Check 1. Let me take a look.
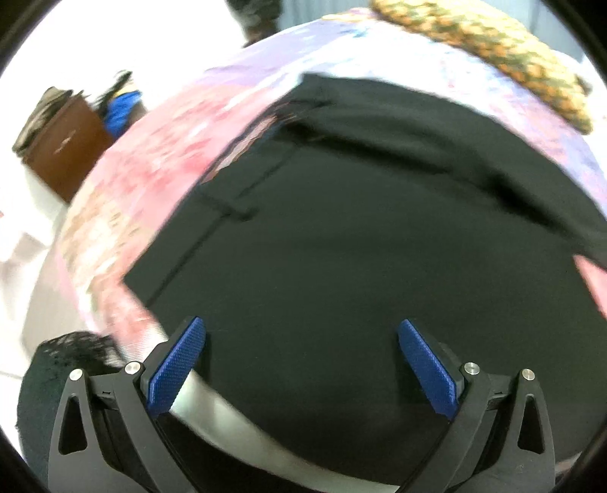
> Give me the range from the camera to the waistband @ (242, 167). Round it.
Looks like 18 cm.
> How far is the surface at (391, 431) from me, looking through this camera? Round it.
About 9 cm from the camera.
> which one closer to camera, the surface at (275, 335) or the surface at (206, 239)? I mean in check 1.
The surface at (275, 335).
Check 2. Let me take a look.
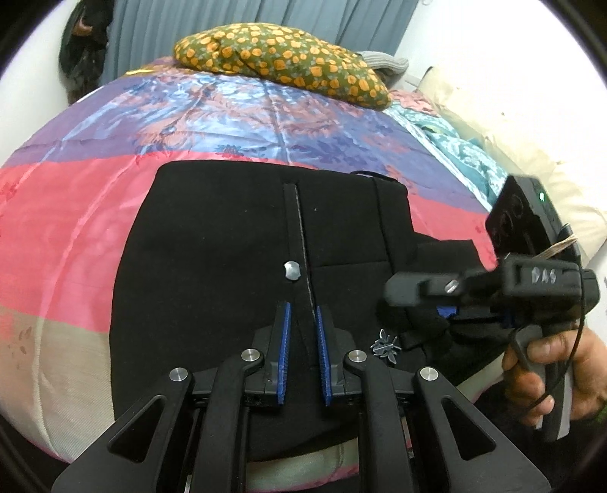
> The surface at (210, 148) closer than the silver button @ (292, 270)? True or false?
False
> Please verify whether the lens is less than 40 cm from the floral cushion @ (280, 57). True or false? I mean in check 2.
False
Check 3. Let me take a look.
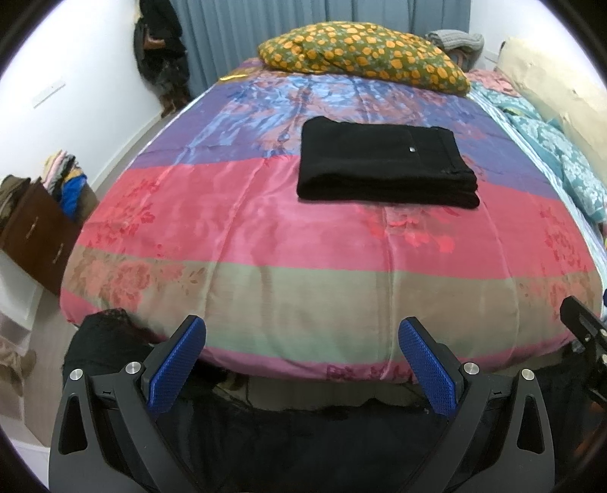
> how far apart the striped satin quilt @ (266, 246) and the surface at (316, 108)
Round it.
Roughly 47 cm in a straight line.
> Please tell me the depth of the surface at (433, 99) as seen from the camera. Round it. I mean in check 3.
It's 68 cm away.
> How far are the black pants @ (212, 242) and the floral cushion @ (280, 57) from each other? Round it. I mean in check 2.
Around 90 cm.
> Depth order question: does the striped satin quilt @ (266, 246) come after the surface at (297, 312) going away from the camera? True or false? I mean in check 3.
True
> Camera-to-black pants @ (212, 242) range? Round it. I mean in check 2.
It's roughly 15 cm from the lens.
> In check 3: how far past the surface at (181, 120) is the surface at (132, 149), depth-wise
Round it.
Close to 97 cm.
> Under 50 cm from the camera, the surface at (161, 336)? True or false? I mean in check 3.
True
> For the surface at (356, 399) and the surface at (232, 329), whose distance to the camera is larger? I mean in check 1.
My answer is the surface at (232, 329).
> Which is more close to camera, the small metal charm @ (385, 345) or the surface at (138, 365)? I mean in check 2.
The surface at (138, 365), by the look of it.
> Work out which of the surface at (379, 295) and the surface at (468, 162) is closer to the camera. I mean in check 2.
The surface at (379, 295) is nearer.
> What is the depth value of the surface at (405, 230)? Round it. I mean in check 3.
Its depth is about 30 cm.
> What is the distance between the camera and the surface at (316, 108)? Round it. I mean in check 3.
Estimated at 55 cm.
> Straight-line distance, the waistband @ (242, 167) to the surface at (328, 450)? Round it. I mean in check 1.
Around 20 cm.
